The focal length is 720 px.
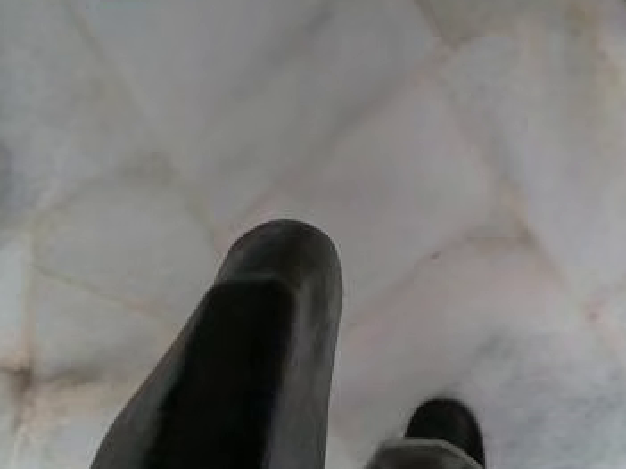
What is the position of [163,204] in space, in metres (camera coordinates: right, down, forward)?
(-0.143, -0.029, 0.730)

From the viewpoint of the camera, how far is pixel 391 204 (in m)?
0.682

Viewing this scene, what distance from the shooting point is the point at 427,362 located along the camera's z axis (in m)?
0.653

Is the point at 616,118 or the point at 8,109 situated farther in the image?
the point at 8,109

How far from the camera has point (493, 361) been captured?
0.641m

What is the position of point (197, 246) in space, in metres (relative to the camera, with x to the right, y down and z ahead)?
(-0.109, 0.012, 0.717)

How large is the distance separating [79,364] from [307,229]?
2.208 feet

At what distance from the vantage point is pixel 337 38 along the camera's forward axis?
718 millimetres

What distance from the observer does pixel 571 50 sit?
67.2 cm

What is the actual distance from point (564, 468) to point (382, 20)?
45.5 cm

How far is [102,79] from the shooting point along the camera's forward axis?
0.762 meters

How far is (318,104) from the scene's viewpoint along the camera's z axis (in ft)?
2.335

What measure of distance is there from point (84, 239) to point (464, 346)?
15.02 inches

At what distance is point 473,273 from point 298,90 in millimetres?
248

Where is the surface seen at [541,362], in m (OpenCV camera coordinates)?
(0.206, 0.116, 0.632)

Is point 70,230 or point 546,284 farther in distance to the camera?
point 70,230

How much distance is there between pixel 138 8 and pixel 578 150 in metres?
0.465

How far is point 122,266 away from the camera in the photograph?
73.0 cm

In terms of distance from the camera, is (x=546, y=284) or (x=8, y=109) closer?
(x=546, y=284)

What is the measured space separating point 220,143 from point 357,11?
0.188 meters

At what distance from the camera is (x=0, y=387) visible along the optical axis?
0.739 meters
